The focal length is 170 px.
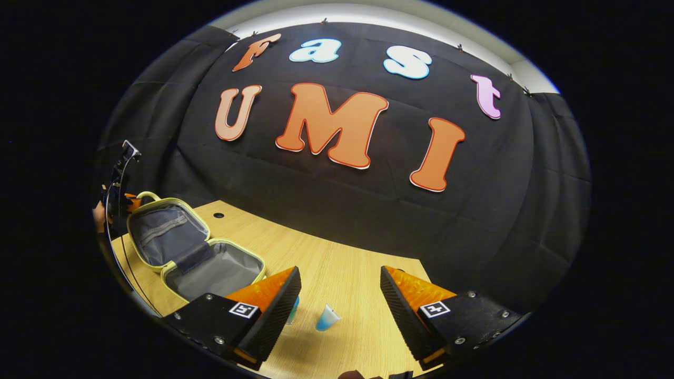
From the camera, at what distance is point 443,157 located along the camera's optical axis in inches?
20.26

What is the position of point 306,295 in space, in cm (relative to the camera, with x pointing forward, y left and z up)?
(40.2, 9.8, -32.9)

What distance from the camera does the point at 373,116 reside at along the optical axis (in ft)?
1.696

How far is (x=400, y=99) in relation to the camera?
0.486m

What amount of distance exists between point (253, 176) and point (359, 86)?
601 mm

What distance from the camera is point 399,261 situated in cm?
69.0

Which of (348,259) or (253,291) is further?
(348,259)

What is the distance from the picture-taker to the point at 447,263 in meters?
0.643

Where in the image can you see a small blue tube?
(328, 318)

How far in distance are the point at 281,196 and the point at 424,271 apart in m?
0.746

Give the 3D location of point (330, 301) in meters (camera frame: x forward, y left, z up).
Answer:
(0.399, 0.026, -0.351)

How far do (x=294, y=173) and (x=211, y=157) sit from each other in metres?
0.524

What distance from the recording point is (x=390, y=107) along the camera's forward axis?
501mm

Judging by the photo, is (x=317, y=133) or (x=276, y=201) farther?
(x=276, y=201)

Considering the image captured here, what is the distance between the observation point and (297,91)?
52.0 centimetres

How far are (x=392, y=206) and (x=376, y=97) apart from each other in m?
0.464

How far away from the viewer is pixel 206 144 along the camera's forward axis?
0.662 m

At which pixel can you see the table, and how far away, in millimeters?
(343, 273), 541 millimeters

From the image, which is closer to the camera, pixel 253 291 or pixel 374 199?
pixel 253 291
